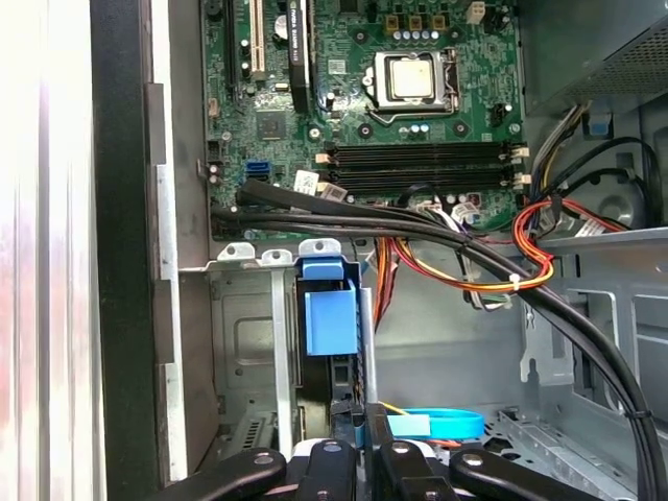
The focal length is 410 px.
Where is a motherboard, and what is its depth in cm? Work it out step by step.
Pixel: (353, 101)
Edge pixels: (206, 113), (521, 113)
Size in pixels = 521 - 206 = 315 px
Real size ≈ 24.7 cm
Depth = focal length · real size / size in pixels = 410 · 24.7 / 315 = 32.1 cm
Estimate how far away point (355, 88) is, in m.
0.320
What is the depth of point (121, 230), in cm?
15.1
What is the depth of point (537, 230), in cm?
30.7
